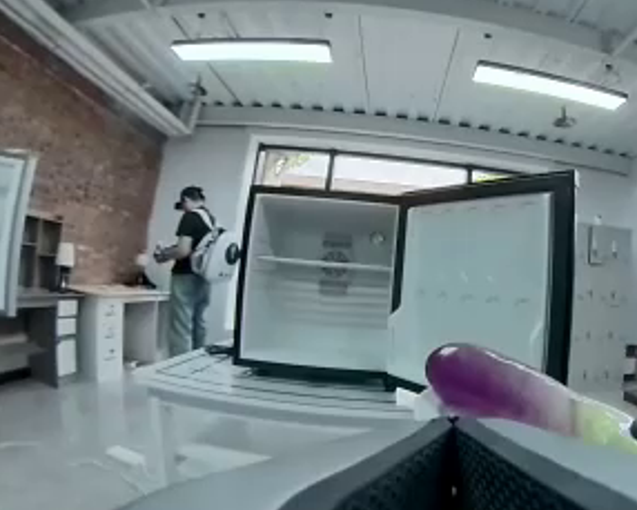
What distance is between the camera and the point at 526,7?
63.87 inches

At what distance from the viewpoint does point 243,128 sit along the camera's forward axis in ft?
13.559

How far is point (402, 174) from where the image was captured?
373.5 centimetres

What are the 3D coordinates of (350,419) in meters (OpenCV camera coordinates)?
(0.054, 0.361, 0.706)

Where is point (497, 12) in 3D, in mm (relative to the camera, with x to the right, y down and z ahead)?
(1018, -1601, 1667)

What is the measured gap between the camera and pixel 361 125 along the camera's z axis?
372.8 centimetres

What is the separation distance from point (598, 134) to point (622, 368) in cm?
271.1

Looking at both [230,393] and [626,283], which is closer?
[230,393]

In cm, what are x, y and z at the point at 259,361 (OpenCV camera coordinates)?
(-15.8, 26.9, 88.0)

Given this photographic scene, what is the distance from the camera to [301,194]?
0.891 meters

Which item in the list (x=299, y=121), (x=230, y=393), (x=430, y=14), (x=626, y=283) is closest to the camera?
(x=230, y=393)

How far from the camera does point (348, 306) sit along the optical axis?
105.6 cm

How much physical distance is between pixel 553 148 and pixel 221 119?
13.136 ft

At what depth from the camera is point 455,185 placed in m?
0.662

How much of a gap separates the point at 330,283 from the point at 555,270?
0.710m

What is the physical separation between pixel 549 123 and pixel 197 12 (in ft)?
11.197

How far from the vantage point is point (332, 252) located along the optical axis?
1078mm

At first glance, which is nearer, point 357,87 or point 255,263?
point 255,263

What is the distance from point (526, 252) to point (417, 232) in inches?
10.73

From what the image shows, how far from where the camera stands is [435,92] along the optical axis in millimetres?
2964

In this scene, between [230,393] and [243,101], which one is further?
[243,101]

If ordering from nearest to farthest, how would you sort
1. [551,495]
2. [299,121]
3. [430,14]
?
[551,495], [430,14], [299,121]

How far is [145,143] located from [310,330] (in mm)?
3776
